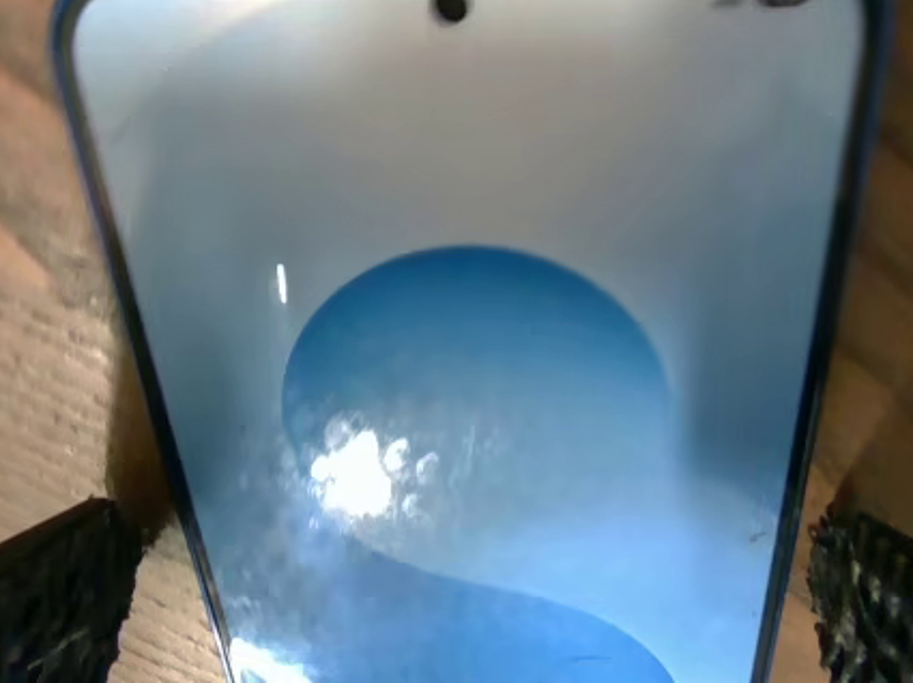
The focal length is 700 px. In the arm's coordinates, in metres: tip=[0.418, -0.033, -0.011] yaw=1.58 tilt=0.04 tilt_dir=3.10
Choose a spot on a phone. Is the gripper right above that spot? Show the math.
Phone: at (471, 157)
Spot straight below the gripper: (473, 544)
Error right in the picture ≈ -0.001 m
Error up in the picture ≈ 0.053 m
Picture right, in the arm's axes = (cos(yaw), sin(yaw)) = (cos(1.58), sin(1.58)) = (-0.009, 1.000)
Picture up, in the arm's axes = (-sin(yaw), cos(yaw)) = (-1.000, -0.009)
Move = error right * picture right + error up * picture up = -0.001 * (-0.009, 1.000) + 0.053 * (-1.000, -0.009) = (-0.053, -0.001) m
Goal = tip + move = (0.418, -0.033) + (-0.053, -0.001) = (0.365, -0.034) m
Distance to move = sqrt((-0.053)^2 + (-0.001)^2) = 0.053 m
Lined up (within 0.02 m)? 0.053 >= 0.02, so no
